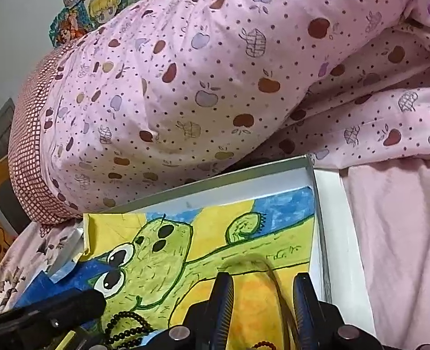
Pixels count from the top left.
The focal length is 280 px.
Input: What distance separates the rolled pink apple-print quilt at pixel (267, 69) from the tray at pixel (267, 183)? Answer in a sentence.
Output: It's about 11.9 cm.
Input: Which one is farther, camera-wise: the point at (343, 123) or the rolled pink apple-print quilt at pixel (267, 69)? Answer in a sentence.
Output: It would be the point at (343, 123).
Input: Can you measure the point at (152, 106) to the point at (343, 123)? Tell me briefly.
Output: Close to 19.7 cm.
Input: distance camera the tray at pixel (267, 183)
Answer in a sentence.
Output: I'd say 28.2 cm.
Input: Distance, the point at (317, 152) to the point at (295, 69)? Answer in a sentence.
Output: That's roughly 11.7 cm.
